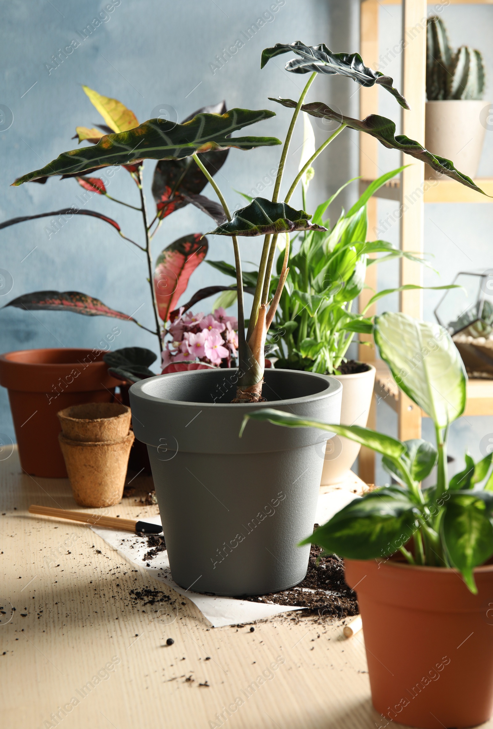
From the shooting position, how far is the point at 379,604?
43cm

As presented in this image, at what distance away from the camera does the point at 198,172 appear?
1.10 m

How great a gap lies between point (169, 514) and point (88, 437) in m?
0.31

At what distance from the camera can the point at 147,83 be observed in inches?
53.7

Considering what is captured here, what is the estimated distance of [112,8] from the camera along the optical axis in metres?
1.33

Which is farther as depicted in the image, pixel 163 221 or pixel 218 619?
pixel 163 221

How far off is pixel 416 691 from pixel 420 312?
889 mm

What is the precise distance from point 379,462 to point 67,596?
3.66 feet

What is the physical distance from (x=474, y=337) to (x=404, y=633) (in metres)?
1.00

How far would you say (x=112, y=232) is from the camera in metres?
1.40

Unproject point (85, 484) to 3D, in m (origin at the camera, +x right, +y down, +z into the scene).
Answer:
(-0.24, 0.18, 0.91)

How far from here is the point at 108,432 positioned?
0.90 m

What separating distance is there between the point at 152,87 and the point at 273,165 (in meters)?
0.32

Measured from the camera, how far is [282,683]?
502mm

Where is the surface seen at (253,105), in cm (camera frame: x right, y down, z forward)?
(2, -60, 141)

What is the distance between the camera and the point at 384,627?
0.43m

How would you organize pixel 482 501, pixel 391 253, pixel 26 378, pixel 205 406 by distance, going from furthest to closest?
pixel 391 253
pixel 26 378
pixel 205 406
pixel 482 501

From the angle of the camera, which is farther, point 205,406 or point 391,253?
point 391,253

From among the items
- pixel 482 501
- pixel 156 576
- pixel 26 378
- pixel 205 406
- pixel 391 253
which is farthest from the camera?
pixel 391 253

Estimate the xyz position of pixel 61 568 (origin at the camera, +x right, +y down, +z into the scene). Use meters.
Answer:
(-0.22, 0.24, 0.72)

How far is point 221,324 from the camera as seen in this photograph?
3.23ft

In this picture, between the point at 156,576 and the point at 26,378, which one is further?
the point at 26,378

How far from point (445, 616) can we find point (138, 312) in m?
1.16
